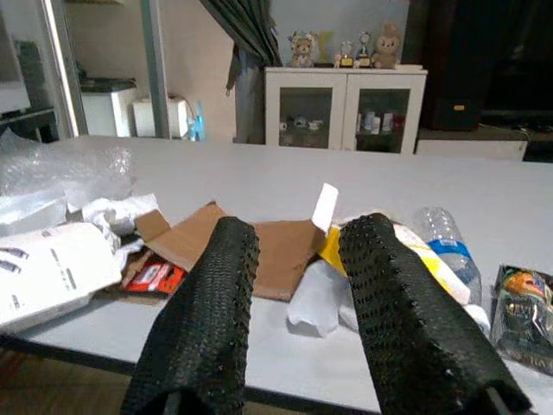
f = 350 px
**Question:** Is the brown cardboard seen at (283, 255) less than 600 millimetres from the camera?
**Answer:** yes

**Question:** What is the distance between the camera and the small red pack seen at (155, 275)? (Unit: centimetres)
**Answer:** 33.5

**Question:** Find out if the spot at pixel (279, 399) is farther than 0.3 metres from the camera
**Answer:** no

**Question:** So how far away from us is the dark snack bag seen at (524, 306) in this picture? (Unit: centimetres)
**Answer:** 27.1

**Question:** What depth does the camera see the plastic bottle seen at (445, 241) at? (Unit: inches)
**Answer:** 12.9

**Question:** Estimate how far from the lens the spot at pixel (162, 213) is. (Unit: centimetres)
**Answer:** 47.9

